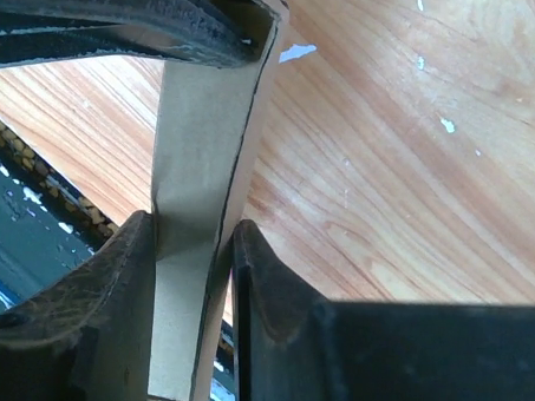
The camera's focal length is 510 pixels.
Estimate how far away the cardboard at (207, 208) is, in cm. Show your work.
Physical span ≈ 2.5 cm
Endpoints: (151, 197), (241, 216)
Apparent span = √((241 − 151)² + (216 − 197)²) = 92 px
Depth = focal length × physical span / apparent span = 510 × 2.5 / 92 = 13.9 cm
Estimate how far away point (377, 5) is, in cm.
18.3
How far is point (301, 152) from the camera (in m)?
0.21
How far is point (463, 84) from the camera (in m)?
0.18
